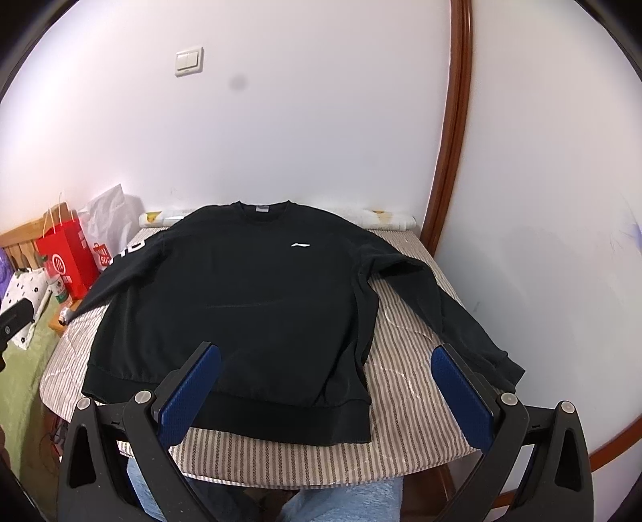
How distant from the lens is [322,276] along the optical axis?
51.3 centimetres

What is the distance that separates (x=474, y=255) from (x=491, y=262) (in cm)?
7.1

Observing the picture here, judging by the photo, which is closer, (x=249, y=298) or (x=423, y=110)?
(x=249, y=298)

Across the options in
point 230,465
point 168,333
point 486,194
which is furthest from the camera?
point 486,194

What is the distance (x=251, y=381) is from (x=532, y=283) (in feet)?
1.857

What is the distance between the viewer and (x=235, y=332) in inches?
14.73

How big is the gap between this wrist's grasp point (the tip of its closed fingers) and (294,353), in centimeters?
23.9

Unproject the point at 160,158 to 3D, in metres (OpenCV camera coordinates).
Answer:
(-0.513, -0.358, 0.584)

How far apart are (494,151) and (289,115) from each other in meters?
0.553

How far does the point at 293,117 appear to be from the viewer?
58.3 centimetres

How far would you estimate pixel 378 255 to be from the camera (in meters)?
0.495

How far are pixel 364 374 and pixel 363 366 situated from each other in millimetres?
13

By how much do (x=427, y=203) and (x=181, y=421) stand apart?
0.856 meters

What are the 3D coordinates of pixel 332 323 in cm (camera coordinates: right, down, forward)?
(0.9, 8.0, 40.3)

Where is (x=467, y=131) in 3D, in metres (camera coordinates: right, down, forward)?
(0.411, -0.417, 0.557)

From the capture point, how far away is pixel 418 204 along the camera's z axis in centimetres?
76.8

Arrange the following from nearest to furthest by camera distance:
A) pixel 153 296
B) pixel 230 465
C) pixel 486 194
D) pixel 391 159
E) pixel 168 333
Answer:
pixel 230 465, pixel 168 333, pixel 153 296, pixel 486 194, pixel 391 159

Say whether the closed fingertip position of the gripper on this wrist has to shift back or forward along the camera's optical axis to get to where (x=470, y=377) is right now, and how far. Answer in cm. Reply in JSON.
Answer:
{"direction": "back", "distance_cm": 4.9}

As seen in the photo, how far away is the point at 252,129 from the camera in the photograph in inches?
23.21

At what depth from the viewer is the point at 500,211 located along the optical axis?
49.4 centimetres

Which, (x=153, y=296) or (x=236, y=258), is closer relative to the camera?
(x=153, y=296)

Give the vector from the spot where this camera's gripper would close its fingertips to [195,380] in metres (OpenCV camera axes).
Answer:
(-0.054, 0.006, -0.046)

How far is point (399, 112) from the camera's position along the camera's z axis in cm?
59.2

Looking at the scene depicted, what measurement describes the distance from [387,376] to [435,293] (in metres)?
0.184

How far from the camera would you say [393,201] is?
0.757 metres

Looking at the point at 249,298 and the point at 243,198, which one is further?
the point at 243,198

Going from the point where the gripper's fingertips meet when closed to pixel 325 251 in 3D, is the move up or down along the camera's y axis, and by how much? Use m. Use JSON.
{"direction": "up", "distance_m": 0.091}
